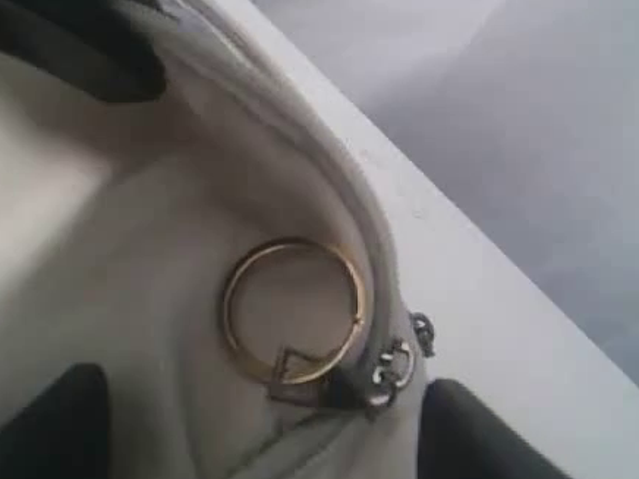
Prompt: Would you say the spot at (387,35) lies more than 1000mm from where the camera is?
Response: no

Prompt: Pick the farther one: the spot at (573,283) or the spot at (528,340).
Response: the spot at (573,283)

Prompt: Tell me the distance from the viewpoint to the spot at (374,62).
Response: 562mm

